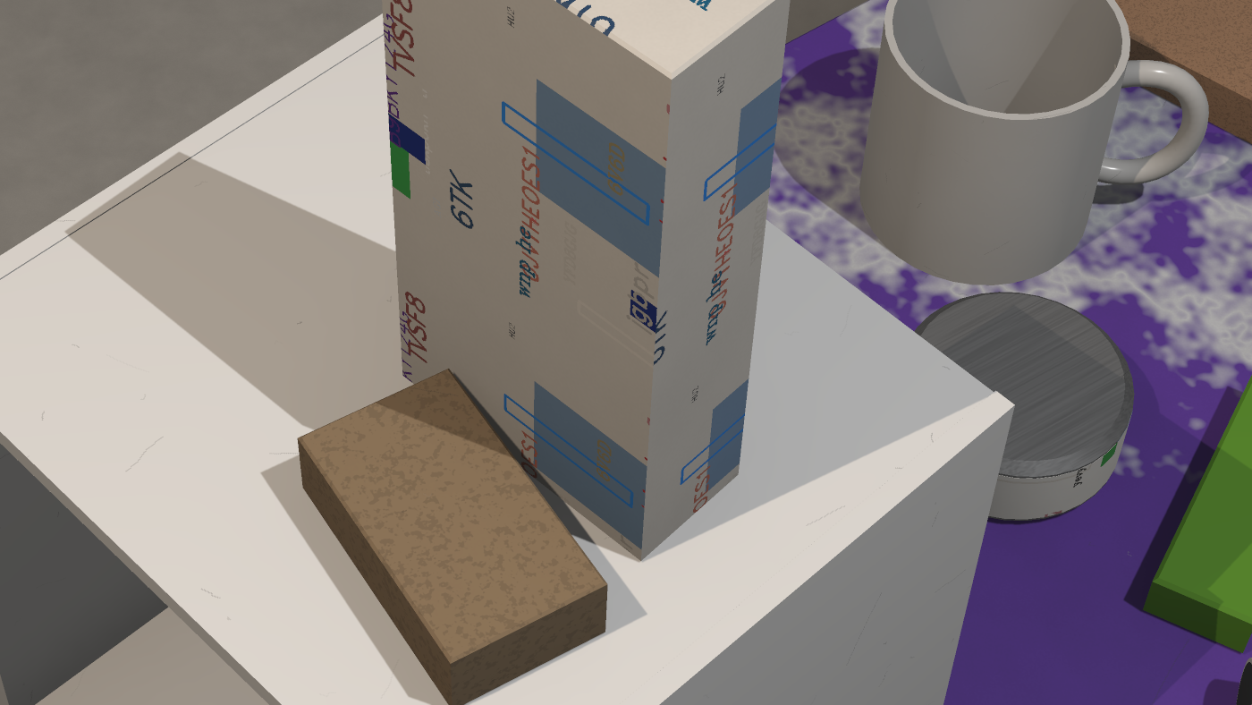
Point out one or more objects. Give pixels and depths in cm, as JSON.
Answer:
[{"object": "box", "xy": [452, 538], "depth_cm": 67.1}]

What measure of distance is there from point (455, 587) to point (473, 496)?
28 mm

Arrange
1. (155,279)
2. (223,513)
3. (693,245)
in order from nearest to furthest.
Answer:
(693,245) < (223,513) < (155,279)

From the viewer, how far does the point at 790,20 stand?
236.2 cm

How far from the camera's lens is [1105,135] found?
1003mm

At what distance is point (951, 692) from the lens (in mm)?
920

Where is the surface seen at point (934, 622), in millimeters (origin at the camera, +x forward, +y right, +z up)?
(797, 92, -81)

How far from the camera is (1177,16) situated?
1098 mm

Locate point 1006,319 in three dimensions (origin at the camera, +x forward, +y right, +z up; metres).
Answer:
(0.979, 0.140, 0.012)

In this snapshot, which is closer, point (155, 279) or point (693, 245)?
point (693, 245)

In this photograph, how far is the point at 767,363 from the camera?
740 millimetres

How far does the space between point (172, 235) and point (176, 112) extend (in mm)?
1538

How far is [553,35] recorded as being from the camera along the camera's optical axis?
22.78 inches

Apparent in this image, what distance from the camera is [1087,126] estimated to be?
0.980 meters

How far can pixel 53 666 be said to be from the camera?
0.892 meters

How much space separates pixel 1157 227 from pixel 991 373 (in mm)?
135

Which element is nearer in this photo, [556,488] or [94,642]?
[556,488]

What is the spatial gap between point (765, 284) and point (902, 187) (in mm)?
269
